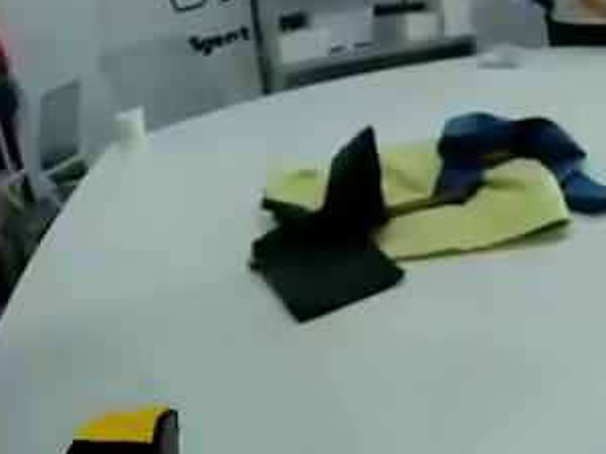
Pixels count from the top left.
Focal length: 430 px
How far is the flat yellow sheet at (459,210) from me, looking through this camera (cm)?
Approximately 37.1 cm.
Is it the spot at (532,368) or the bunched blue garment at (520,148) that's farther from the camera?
The bunched blue garment at (520,148).
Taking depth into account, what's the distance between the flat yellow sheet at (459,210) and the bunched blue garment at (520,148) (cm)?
Approximately 14.5 cm.
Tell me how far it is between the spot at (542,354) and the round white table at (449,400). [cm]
Approximately 6.3 cm.
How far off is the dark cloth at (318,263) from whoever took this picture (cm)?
Approximately 34.3 cm.
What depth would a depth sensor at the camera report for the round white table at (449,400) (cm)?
Approximately 20.6 cm.
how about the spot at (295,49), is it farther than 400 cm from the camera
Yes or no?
No.
